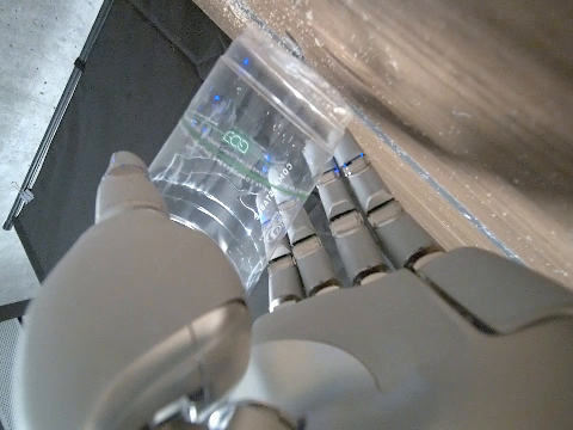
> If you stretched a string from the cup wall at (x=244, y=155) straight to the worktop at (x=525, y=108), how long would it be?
3.8 inches
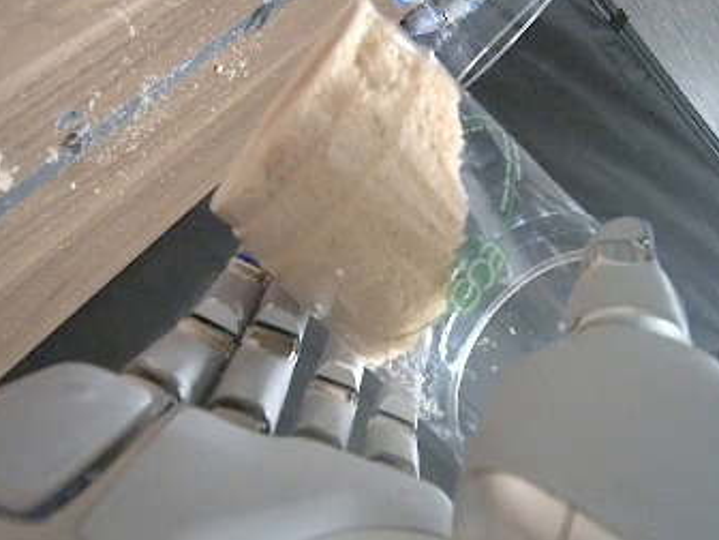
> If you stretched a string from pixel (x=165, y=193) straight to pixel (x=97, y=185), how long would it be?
4.8 inches
